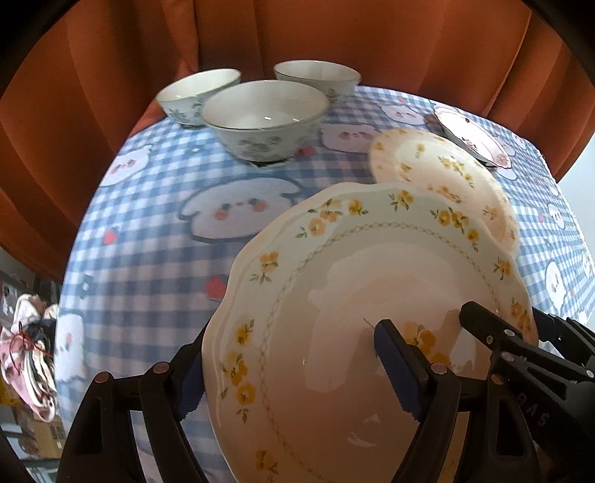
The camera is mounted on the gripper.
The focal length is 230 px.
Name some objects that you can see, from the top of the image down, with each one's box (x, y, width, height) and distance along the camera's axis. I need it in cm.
1. white floral bowl: [274, 60, 87, 44]; 22.4 cm
2. white floral bowl: [155, 69, 86, 58]; 20.2 cm
3. white floral bowl: [202, 80, 127, 82]; 23.0 cm

